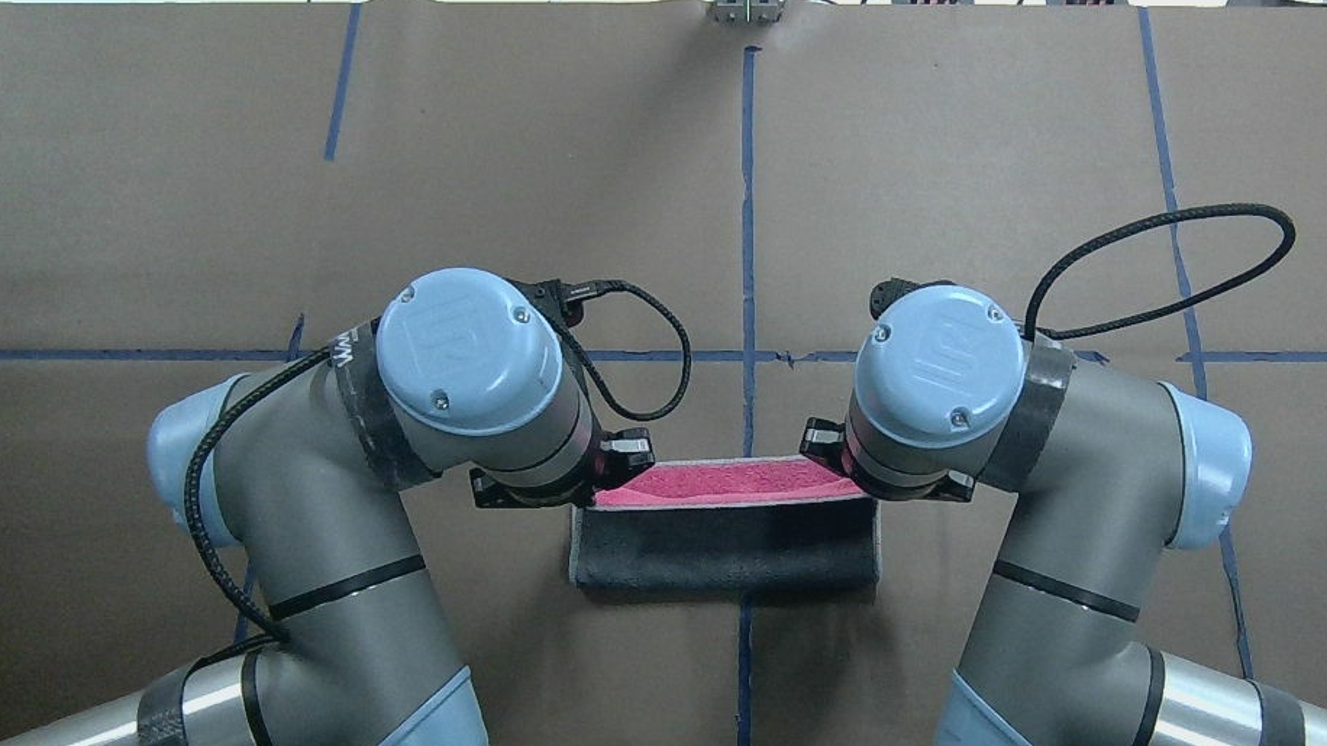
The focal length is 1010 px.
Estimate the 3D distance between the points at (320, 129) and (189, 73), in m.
0.154
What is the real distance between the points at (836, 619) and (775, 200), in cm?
40.3
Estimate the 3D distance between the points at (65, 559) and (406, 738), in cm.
53.4
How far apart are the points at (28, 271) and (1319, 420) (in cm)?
116.6
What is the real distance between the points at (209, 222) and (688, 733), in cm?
65.0
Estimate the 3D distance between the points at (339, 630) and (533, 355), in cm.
15.7
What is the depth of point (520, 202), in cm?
95.0
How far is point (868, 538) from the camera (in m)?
0.816
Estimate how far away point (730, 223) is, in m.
0.943
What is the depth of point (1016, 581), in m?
0.499
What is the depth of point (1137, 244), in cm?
94.1
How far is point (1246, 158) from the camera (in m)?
0.979
